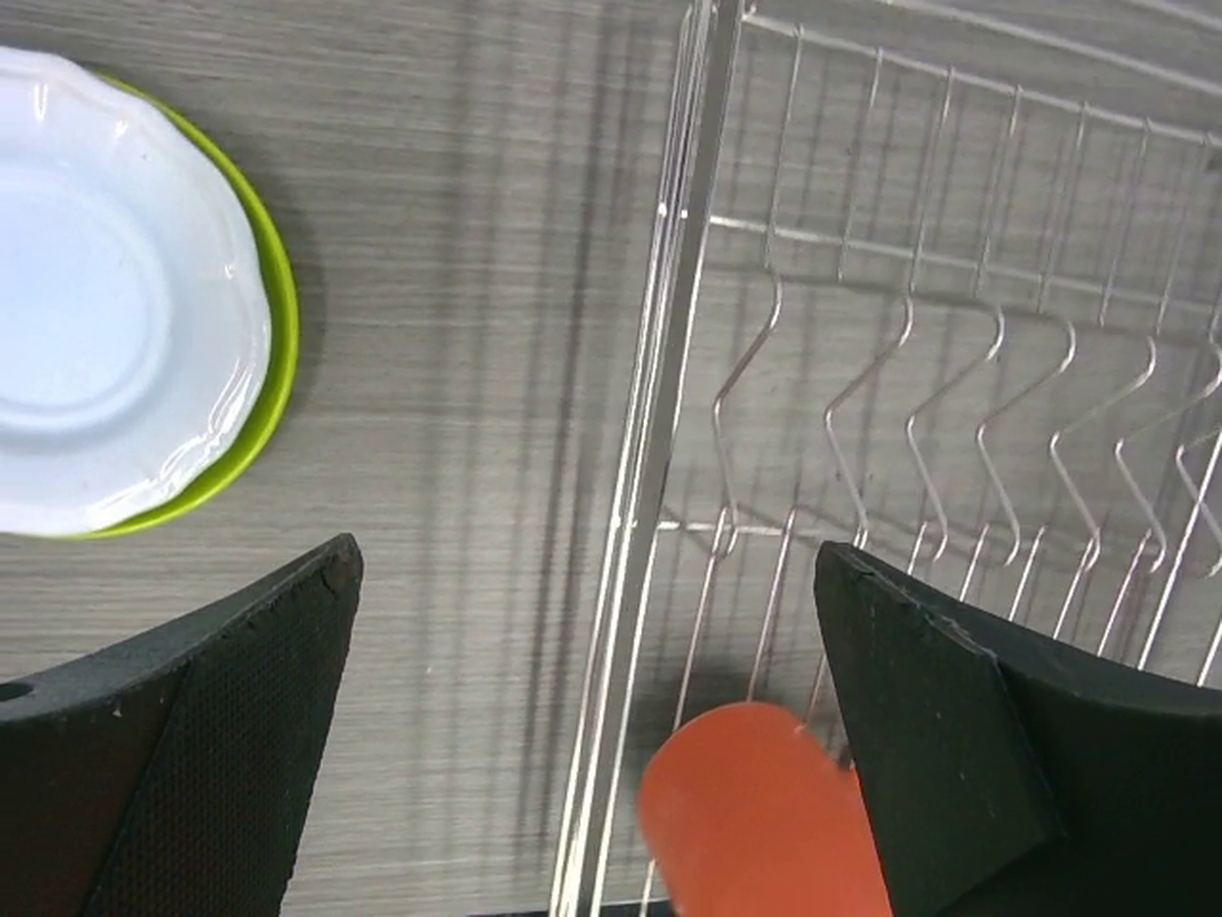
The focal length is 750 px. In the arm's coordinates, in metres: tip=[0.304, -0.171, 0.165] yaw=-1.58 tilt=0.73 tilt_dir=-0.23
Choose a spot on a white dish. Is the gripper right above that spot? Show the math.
White dish: at (98, 287)
Where the gripper would land: (526, 445)
Offset right in the picture ≈ -0.140 m
Offset up in the picture ≈ 0.059 m
Picture right, in the arm's axes = (cos(yaw), sin(yaw)) = (cos(-1.58), sin(-1.58)) = (-0.009, -1.000)
Picture up, in the arm's axes = (-sin(yaw), cos(yaw)) = (1.000, -0.009)
Move = offset right × picture right + offset up × picture up = -0.140 × (-0.009, -1.000) + 0.059 × (1.000, -0.009) = (0.060, 0.139) m
New position = tip + move = (0.304, -0.171) + (0.060, 0.139) = (0.364, -0.032) m
Distance to move = √(0.060² + 0.139²) = 0.151 m
Lined up (within 0.02 m)? 0.151 ≥ 0.02, so no
